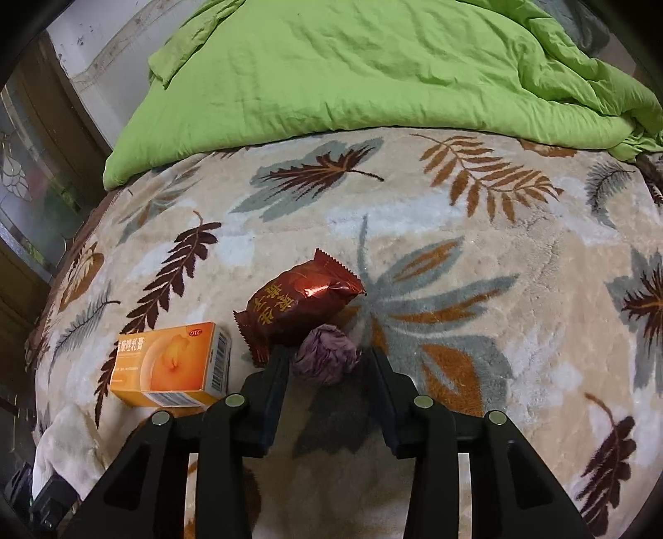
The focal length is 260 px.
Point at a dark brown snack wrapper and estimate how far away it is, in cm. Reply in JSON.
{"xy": [307, 294], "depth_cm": 13.0}
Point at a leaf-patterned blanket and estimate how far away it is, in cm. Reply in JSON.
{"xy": [507, 264], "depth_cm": 13.4}
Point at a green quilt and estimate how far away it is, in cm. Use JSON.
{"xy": [364, 70], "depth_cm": 26.3}
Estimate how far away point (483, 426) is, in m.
0.06
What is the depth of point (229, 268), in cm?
19.3
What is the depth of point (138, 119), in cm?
33.6
